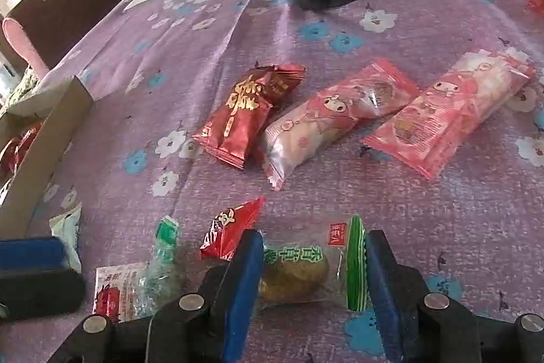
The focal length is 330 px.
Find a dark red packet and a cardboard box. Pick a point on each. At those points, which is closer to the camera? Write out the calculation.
Dark red packet: at (248, 115), depth: about 17.8 cm
Cardboard box: at (31, 159), depth: about 21.6 cm
Compare the depths: 17.8 < 21.6
Answer: dark red packet
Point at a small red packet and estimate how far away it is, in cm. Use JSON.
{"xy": [231, 229], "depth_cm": 13.6}
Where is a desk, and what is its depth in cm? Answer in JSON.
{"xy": [491, 224], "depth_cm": 12.1}
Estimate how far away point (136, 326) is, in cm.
7.0
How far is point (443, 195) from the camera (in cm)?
13.6
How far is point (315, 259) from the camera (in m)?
0.117
